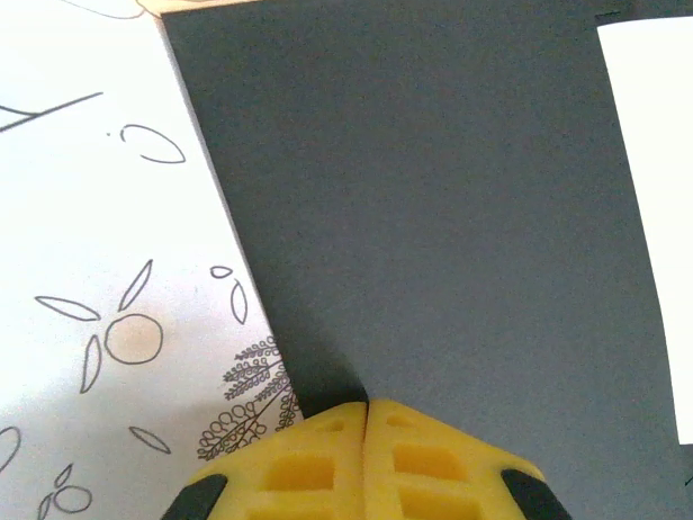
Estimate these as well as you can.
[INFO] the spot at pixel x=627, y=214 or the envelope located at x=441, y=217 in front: the envelope located at x=441, y=217
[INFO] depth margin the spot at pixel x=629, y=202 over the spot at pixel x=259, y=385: 35 millimetres
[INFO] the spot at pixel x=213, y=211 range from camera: 81 millimetres
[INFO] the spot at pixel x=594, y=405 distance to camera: 119 millimetres
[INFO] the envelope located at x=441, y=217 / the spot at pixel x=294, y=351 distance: 43 millimetres
